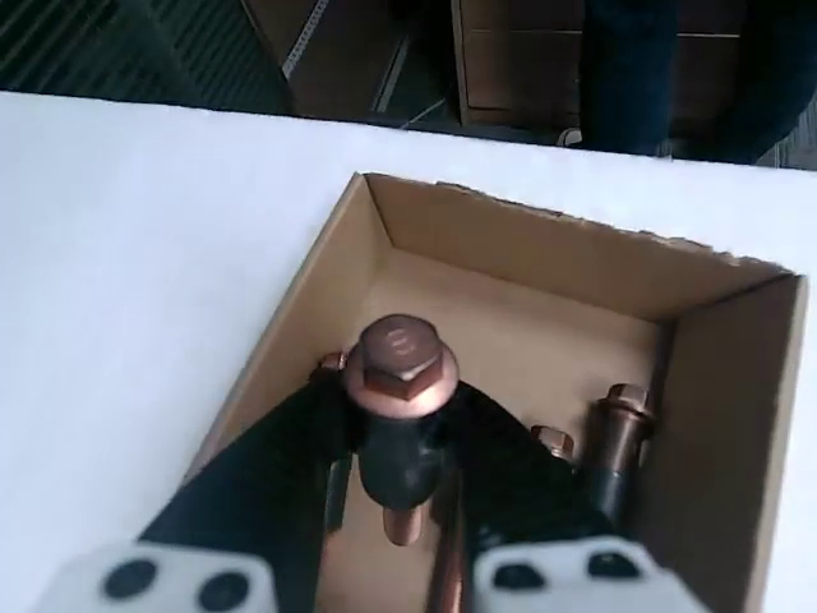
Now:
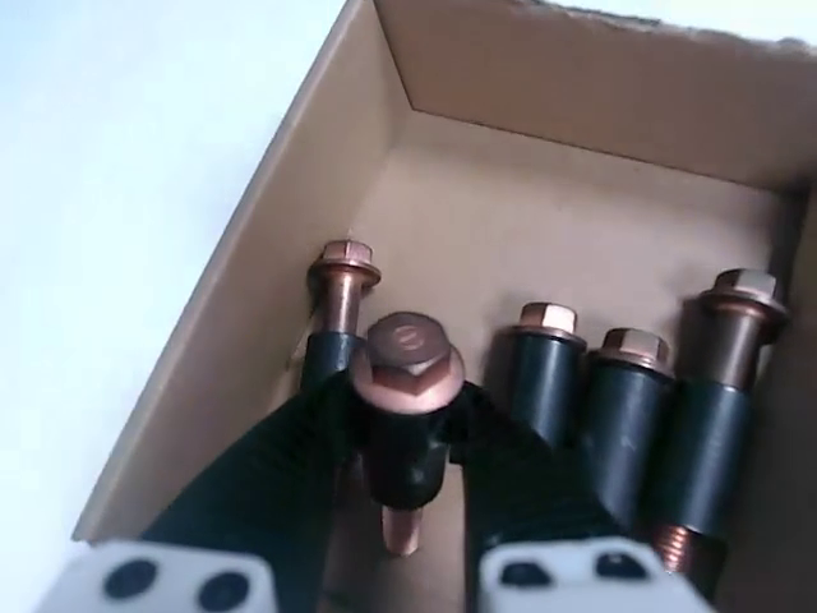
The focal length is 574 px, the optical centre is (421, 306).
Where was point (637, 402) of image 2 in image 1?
hidden
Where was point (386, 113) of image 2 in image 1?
[371, 252]
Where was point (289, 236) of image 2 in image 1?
[295, 349]
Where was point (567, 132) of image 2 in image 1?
[505, 273]
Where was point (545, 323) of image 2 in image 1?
hidden
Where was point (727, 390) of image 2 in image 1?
[614, 475]
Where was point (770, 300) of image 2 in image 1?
[643, 409]
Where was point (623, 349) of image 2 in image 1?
[538, 441]
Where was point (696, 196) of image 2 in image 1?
[600, 324]
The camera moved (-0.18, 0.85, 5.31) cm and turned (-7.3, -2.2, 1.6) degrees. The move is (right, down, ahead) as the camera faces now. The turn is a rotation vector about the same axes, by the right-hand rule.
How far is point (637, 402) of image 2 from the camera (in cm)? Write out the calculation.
In image 1: hidden, so can't triangulate
Depth by eye ≈ 13.5 cm
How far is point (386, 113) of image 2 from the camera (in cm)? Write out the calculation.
In image 1: (371, 252)
Lens distortion: small
With the camera's turn undone = (371, 252) rotated by (7.3, 2.2, -1.6) degrees = (390, 178)
Shift in y = 178 - 113 = 65 px
Pixels from centre = 178 - 306 = -128 px
Depth = (focal length × move down - pixels from centre × move ahead) / shift = (574 × 0.85 - (-128) × 5.31) / 65 = (487.9 - (-679.68)) / 65 = 1167.58 / 65 = 18.0 cm
